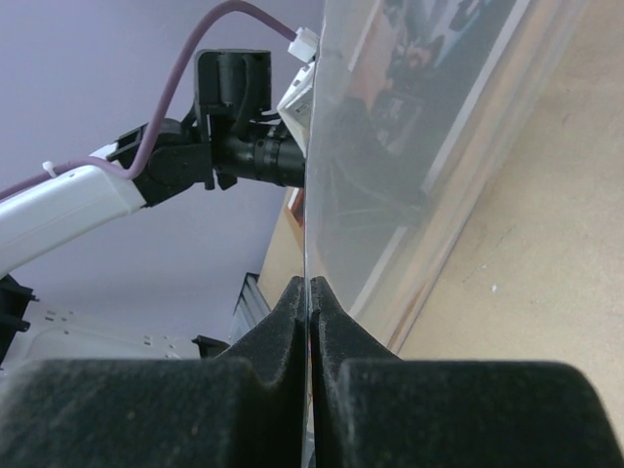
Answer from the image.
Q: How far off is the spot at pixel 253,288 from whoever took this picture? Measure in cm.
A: 81.1 cm.
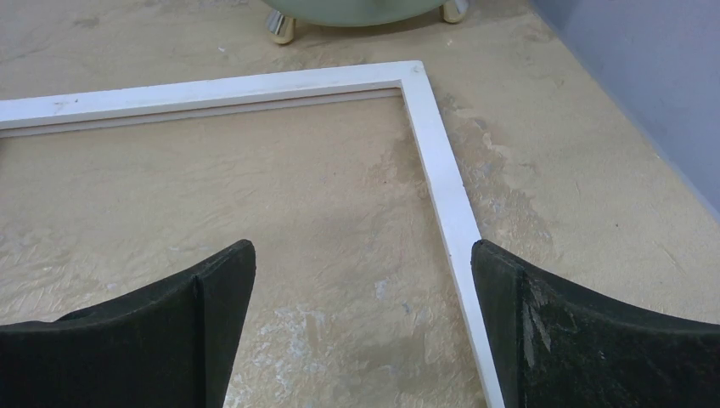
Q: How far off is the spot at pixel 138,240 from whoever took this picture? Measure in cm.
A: 22.3 cm.
